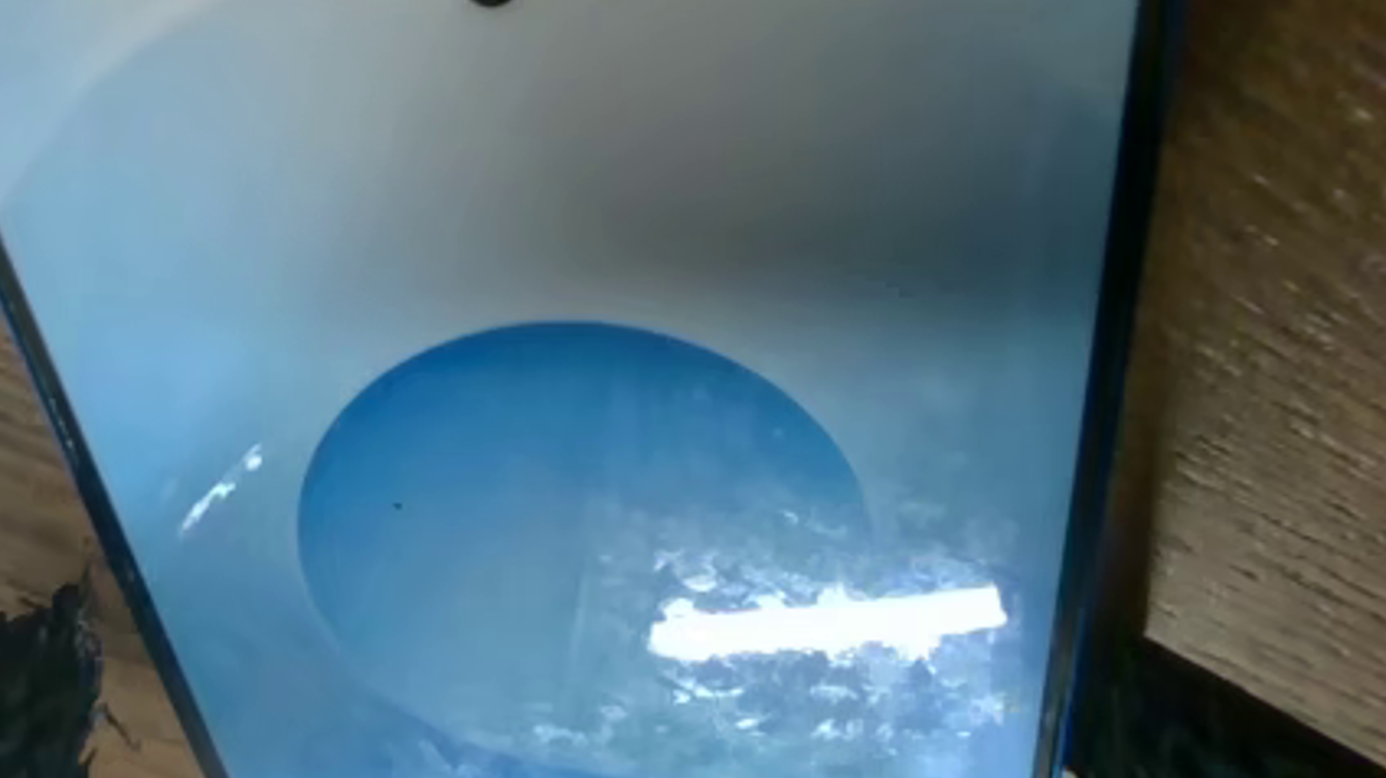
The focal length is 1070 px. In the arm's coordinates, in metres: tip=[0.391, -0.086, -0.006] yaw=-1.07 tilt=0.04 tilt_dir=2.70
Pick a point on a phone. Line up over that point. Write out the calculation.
Phone: pixel (554, 210)
Spot straight below the gripper: (592, 683)
Gap right in the picture ≈ -0.003 m
Gap up in the picture ≈ 0.047 m
Picture right, in the arm's axes = (cos(yaw), sin(yaw)) = (cos(-1.07), sin(-1.07)) = (0.480, -0.877)
Picture up, in the arm's axes = (-sin(yaw), cos(yaw)) = (0.877, 0.480)
Move = gap right × picture right + gap up × picture up = -0.003 × (0.480, -0.877) + 0.047 × (0.877, 0.480) = (0.040, 0.025) m
Target = tip + move = (0.391, -0.086) + (0.040, 0.025) = (0.431, -0.061) m
Distance to move = √(0.040² + 0.025²) = 0.047 m
Lined up to begin with (within 0.02 m)? 0.047 ≥ 0.02, so no
